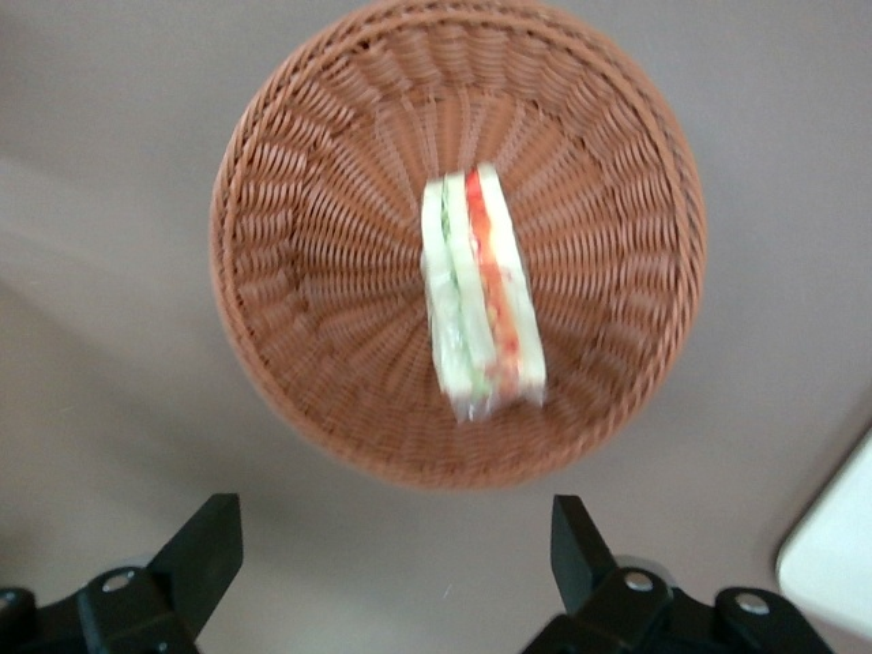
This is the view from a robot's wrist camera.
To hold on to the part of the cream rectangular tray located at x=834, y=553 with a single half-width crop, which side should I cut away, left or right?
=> Left.
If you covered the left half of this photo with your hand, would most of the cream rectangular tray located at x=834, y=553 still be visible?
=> Yes.
